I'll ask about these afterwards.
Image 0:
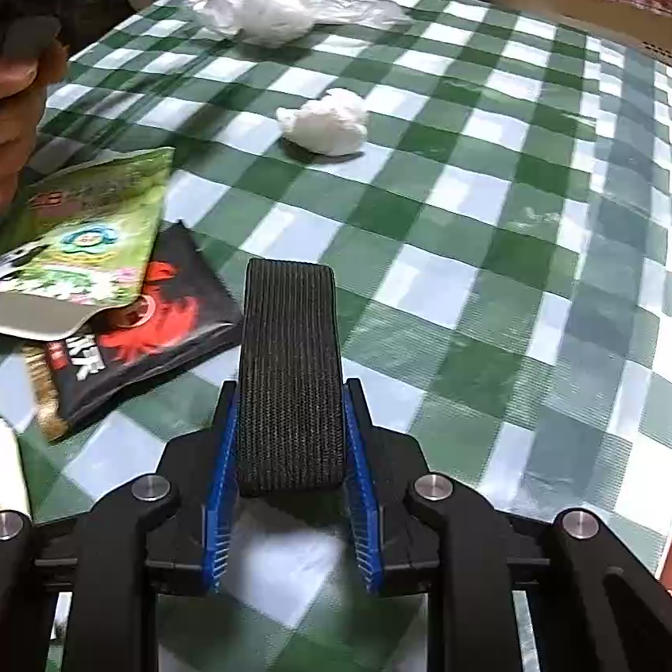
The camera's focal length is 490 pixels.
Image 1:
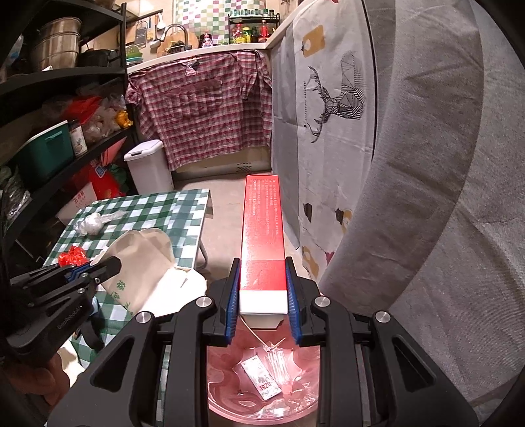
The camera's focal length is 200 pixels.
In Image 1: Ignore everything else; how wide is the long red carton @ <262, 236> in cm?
2.5cm

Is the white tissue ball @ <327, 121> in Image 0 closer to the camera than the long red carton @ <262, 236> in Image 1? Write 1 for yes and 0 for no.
0

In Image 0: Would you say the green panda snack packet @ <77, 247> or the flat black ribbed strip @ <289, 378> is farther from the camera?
the green panda snack packet

